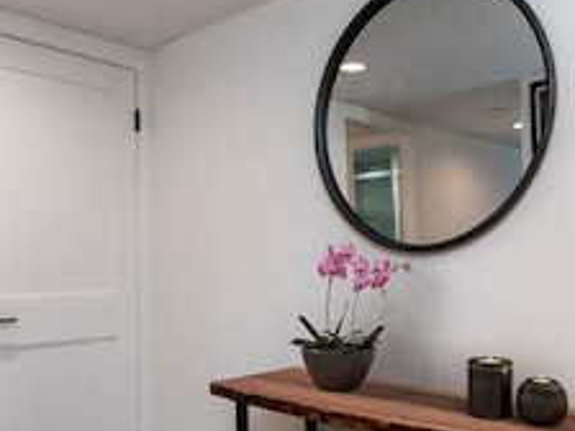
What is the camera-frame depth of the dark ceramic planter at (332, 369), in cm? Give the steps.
Edge pixels: (300, 355), (374, 356)
True span across the line of sight: about 21.2 cm
Span in pixels = sqrt((374 - 300)^2 + (356 - 355)^2) = 74 px
Focal length: about 610 px
Depth = focal length * true span / span in pixels = 610 * 21.2 / 74 = 174.8 cm
